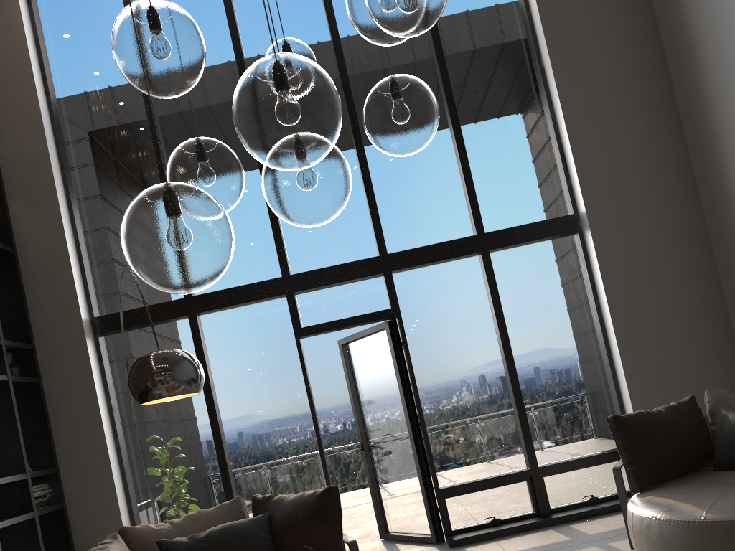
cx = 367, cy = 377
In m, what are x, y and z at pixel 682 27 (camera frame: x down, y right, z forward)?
(-2.78, 2.50, 4.99)

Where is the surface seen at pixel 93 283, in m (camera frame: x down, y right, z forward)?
(-0.82, -2.39, 5.49)

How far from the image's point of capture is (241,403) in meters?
5.44

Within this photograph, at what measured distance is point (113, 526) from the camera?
202 inches

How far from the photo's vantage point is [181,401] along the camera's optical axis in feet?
17.8

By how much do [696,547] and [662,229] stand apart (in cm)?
303

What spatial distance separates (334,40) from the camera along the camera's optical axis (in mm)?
5473

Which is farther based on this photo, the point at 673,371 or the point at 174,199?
the point at 673,371

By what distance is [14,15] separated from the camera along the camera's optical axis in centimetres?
532

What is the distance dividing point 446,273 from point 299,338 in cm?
140

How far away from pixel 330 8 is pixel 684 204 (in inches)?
137

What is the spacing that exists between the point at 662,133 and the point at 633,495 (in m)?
3.14

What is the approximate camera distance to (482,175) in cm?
553

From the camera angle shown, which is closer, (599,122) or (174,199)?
(174,199)

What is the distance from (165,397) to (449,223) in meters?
3.58

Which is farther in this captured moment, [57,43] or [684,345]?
[57,43]

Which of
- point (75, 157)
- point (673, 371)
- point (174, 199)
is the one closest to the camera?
point (174, 199)

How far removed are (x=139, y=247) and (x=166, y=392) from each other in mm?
1437

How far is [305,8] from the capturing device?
5596mm

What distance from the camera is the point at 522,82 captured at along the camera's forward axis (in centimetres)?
556

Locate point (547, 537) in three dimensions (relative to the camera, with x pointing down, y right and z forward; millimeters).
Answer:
(1229, 1380, 4822)

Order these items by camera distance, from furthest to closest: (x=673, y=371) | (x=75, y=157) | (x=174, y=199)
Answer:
1. (x=75, y=157)
2. (x=673, y=371)
3. (x=174, y=199)

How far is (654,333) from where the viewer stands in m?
5.19
